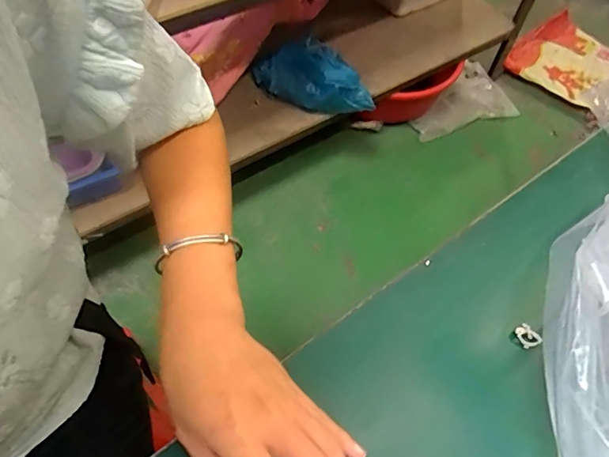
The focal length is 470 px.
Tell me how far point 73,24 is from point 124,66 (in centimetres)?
3.0

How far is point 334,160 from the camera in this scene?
1353mm

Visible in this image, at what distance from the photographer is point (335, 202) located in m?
1.25

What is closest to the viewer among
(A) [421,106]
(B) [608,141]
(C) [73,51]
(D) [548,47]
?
(C) [73,51]

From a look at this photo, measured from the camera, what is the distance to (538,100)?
1.48 metres

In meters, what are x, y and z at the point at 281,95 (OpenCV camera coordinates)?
(-0.054, -0.321, 1.121)

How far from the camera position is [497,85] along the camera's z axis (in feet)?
5.01

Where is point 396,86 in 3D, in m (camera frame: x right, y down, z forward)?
(0.246, -0.380, 1.246)

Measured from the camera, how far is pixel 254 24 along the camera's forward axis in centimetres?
118.5

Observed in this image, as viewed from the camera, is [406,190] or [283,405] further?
[406,190]

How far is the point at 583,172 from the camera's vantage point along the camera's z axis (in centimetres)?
40.5

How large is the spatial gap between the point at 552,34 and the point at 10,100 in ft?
6.00

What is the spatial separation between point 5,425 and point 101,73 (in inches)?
8.87

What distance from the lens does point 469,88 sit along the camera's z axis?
1.50 meters

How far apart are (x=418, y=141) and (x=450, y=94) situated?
0.694 feet

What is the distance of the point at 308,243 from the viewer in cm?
118.1

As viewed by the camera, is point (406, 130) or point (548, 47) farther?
point (548, 47)

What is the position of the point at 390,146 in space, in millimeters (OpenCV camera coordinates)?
(255, -243, 1382)

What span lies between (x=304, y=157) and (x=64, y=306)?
105.3 cm

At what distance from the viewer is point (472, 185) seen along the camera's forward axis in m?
1.24

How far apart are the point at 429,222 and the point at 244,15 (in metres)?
0.70

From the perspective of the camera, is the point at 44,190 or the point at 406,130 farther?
the point at 406,130

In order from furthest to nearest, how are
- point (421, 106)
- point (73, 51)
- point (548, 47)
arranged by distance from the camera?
point (548, 47), point (421, 106), point (73, 51)
